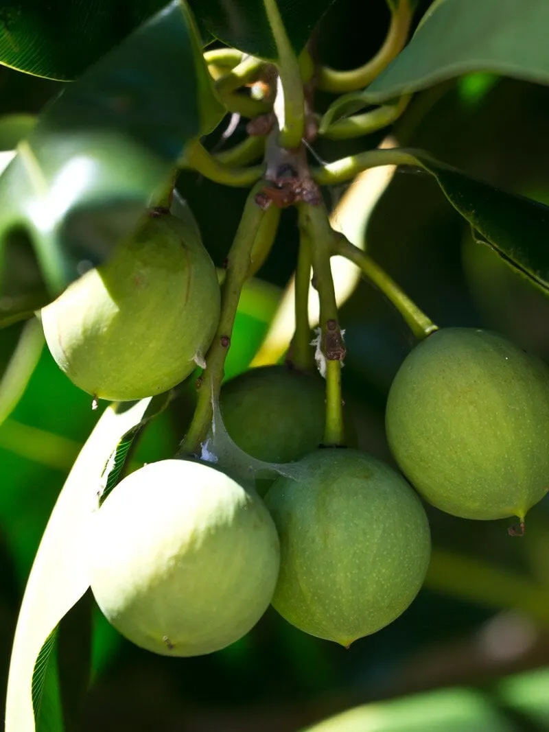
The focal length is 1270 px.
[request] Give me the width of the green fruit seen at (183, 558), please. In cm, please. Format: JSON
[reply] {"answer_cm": 4}
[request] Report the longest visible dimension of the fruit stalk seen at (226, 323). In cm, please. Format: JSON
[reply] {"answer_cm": 6}
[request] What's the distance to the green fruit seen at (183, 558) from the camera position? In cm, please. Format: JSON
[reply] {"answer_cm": 24}
